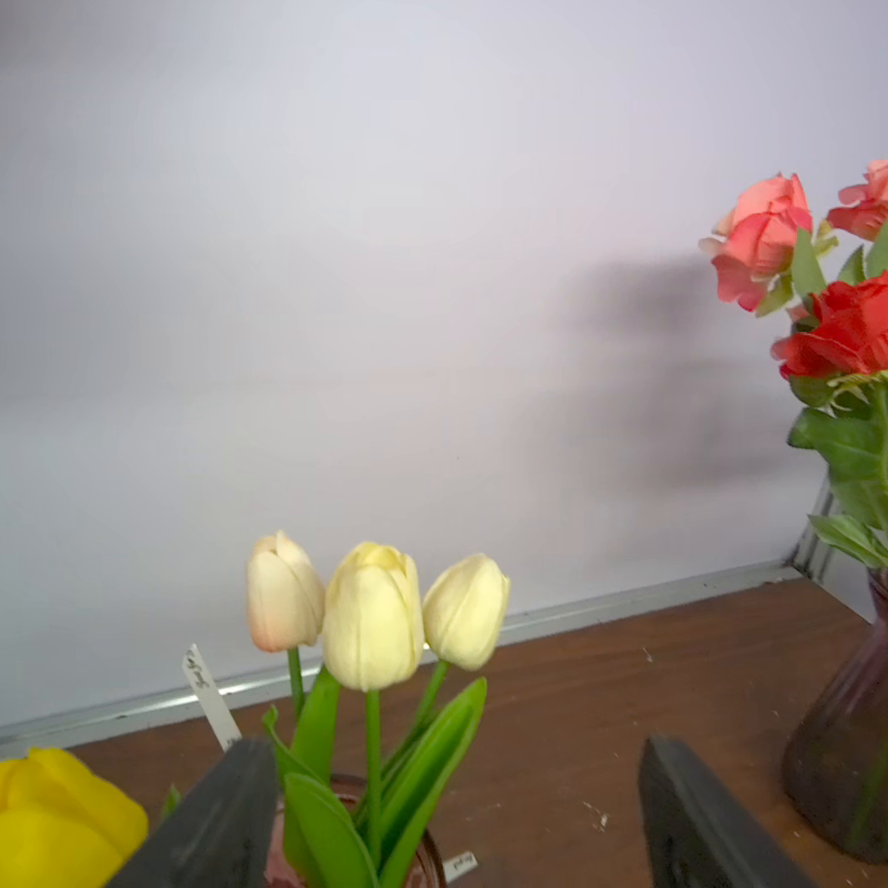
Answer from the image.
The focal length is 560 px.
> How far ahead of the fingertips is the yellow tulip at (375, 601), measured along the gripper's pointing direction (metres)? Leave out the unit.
0.079
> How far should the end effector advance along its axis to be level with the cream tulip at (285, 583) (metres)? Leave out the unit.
0.111
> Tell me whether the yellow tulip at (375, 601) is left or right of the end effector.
left
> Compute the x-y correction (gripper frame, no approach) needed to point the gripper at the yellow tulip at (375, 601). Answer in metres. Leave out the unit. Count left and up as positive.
[0.025, -0.044]
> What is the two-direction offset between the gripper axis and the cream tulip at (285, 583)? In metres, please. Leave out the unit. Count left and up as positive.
[0.065, -0.065]
